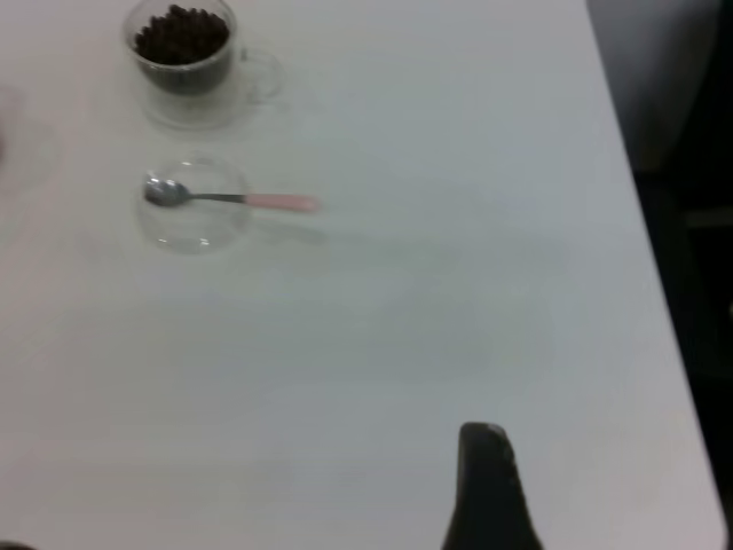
- Could you estimate how far the point at [302, 297] is from the camera, in cm? Round it. Return JSON.
- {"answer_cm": 52}
- Given the point at [34, 332] and the point at [367, 45], return the one farther from the camera. Return JSON.
- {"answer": "point at [367, 45]"}
- Find the distance between the point at [548, 152] and the camera. (in cm) Round it. Return JSON.
- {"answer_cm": 59}
